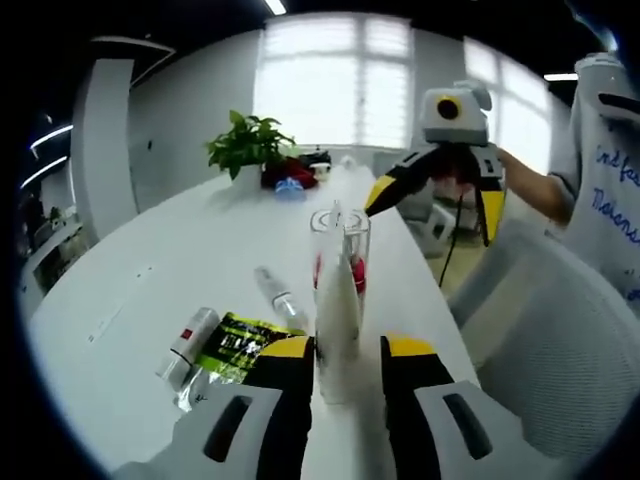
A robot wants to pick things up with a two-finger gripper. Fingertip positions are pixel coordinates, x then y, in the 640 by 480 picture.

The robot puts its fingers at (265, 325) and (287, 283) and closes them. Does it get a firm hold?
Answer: Yes

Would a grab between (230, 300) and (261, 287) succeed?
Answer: No

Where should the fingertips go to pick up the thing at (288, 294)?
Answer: [[252, 304], [302, 295]]

